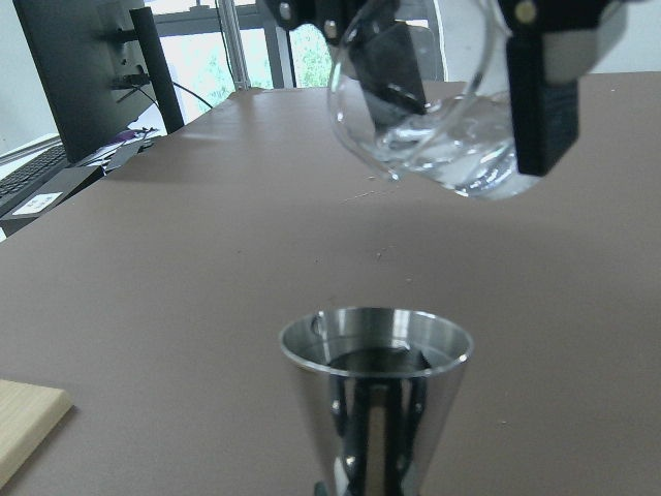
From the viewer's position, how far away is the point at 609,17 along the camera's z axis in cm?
8.8

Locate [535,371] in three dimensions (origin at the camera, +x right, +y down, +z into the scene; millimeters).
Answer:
(148, 87, 348)

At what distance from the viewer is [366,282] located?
0.466 meters

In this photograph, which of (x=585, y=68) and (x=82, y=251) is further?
(x=82, y=251)

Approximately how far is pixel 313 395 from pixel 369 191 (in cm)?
55.3

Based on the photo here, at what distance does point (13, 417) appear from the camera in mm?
340

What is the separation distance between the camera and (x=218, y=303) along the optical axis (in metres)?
0.463

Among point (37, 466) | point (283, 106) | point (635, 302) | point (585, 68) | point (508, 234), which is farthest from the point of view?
point (283, 106)

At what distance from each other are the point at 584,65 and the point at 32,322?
0.517 m

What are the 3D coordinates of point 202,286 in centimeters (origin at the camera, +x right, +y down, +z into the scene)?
(-13.1, 3.7, 49.1)

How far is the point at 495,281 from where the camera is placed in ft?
1.456

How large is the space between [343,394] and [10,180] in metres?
1.235

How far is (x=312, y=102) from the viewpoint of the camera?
109.4cm

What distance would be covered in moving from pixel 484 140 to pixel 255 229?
48.2 cm

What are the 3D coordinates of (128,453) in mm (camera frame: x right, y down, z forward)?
(-137, 137, 325)

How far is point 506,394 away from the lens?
0.332 metres

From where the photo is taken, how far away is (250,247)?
550mm

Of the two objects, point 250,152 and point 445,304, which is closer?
point 445,304

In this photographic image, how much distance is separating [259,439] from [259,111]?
0.886 metres

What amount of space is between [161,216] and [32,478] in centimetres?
38.9

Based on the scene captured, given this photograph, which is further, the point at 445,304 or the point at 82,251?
the point at 82,251

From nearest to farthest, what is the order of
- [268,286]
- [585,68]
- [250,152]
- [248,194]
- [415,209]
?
[585,68], [268,286], [415,209], [248,194], [250,152]

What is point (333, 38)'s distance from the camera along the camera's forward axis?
0.430 feet
